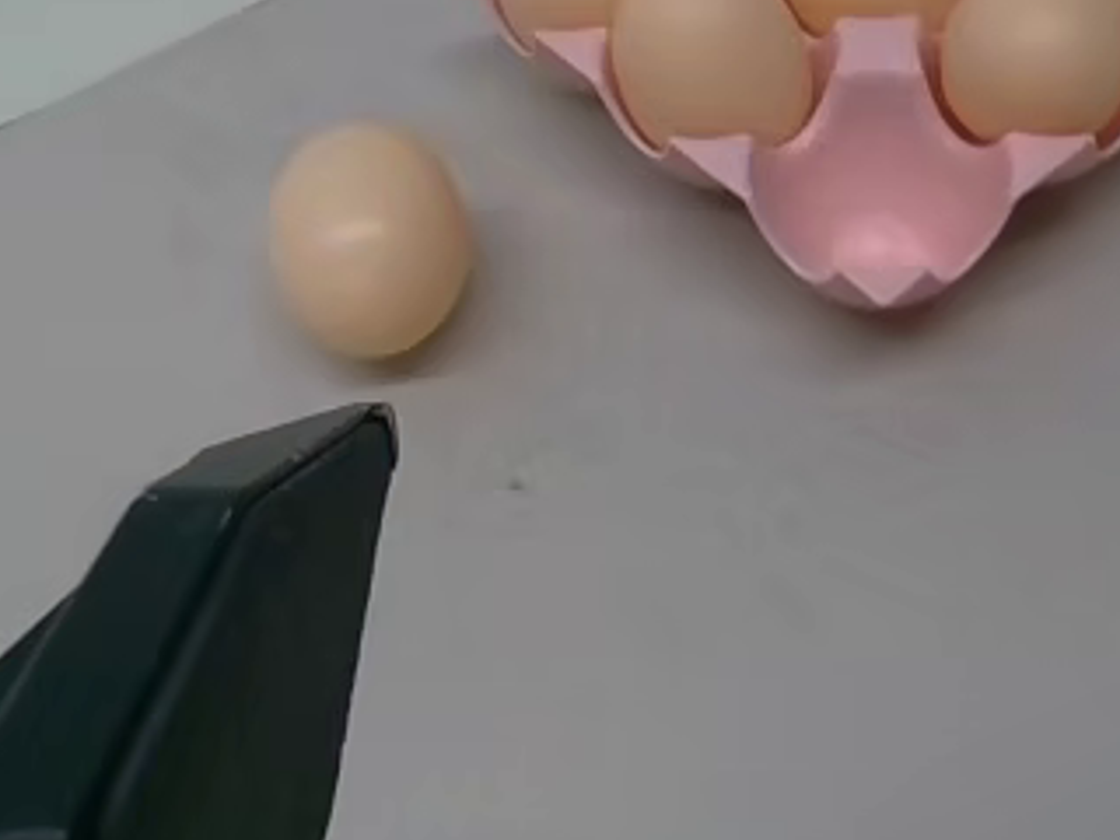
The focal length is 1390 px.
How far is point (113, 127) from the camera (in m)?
0.30
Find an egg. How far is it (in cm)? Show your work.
Pixel: (372, 246)
Opposite edges: (371, 127), (371, 358)
Size in pixels = 358 - 127 = 231 px
Actual size ≈ 4.2 cm
Distance from the camera = focal length * actual size / size in pixels = 1390 * 4.2 / 231 = 25.3 cm
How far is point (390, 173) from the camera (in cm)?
24.9
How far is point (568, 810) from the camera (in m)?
0.20
